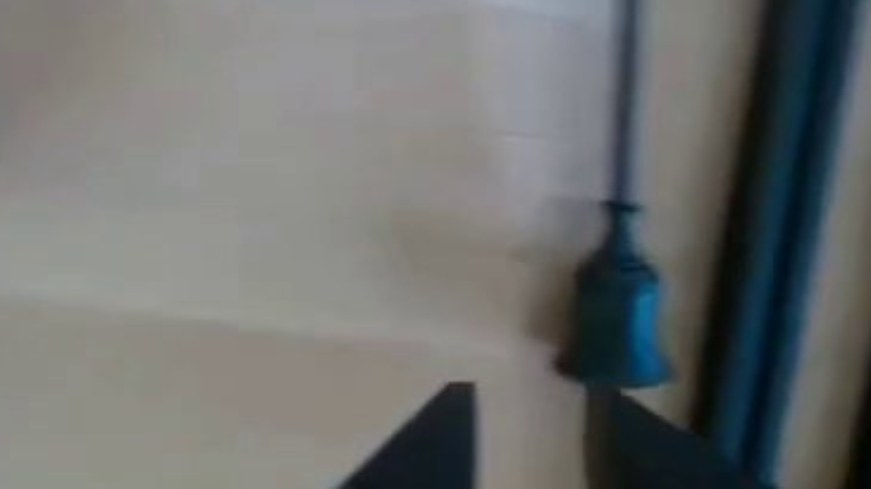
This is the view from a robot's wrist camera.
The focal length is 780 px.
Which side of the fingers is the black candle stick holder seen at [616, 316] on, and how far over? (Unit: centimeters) 2.8 cm right
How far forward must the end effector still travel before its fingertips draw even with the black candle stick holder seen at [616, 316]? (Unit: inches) approx. 3.4 in
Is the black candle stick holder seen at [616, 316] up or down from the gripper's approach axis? down
